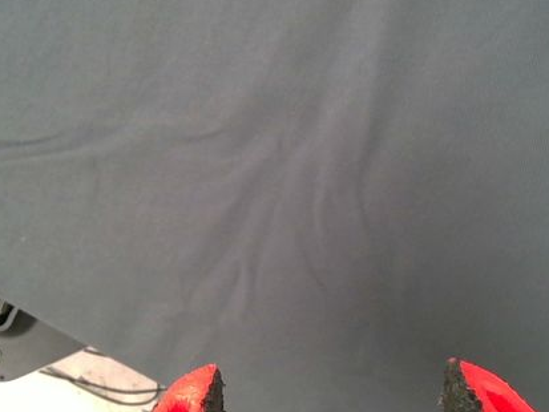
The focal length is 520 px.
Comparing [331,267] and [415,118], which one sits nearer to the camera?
[415,118]

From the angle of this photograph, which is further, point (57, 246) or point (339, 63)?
point (57, 246)

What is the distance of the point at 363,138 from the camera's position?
234 mm

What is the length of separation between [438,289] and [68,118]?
0.634 feet

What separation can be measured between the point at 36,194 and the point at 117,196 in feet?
0.129

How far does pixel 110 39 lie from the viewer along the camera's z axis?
0.744ft

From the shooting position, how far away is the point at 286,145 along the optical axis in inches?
9.32

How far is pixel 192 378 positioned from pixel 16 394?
1474mm

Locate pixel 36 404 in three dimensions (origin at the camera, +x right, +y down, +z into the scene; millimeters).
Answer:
(-631, 527, 1320)

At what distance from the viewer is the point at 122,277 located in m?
0.258

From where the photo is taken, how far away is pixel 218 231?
0.250 m

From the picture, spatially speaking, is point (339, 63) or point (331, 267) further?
point (331, 267)

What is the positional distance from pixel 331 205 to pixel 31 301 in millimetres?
162

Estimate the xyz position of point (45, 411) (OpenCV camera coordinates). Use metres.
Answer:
(-0.610, 0.547, 1.325)

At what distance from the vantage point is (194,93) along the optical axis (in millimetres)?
232

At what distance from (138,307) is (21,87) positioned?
11.6 centimetres

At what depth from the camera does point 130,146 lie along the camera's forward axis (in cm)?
24.0

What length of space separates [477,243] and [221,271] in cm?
12.6

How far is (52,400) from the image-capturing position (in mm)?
1315

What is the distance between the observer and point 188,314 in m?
0.262

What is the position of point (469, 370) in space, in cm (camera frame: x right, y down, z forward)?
(3.4, 2.8, 8.5)
